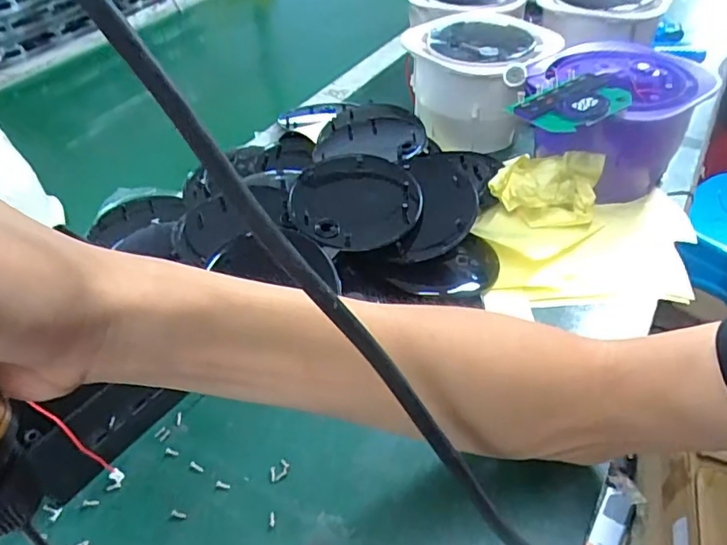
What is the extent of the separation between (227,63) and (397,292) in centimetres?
84.5

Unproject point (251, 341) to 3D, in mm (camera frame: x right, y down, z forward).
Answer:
(-39, 24, 190)

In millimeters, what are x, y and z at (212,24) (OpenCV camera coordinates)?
(-258, -425, 926)

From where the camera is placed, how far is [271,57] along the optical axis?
3.685 feet

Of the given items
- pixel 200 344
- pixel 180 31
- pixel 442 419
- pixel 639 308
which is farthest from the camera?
pixel 180 31

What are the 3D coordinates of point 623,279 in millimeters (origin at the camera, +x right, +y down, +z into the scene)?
(203, 5, 423)

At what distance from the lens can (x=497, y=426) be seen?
25.1 cm

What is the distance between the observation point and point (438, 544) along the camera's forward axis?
0.960 feet

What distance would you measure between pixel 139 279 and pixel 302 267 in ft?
0.16

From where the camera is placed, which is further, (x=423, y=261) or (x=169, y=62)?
(x=169, y=62)

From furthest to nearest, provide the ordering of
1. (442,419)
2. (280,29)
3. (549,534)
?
(280,29), (549,534), (442,419)

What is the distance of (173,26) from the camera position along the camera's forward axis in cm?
90.1

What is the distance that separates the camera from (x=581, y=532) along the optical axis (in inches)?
11.71

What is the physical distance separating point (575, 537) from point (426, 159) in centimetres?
30.1

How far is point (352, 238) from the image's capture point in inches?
15.93

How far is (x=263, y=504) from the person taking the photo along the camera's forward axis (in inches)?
12.20

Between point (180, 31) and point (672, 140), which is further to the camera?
point (180, 31)

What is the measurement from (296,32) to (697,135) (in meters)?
0.77

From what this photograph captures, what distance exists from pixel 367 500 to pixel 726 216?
3.177ft

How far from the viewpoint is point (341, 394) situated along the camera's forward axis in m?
0.22

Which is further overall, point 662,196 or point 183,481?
point 662,196

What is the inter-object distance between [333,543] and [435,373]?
13.1 cm

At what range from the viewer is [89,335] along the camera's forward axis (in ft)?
0.51
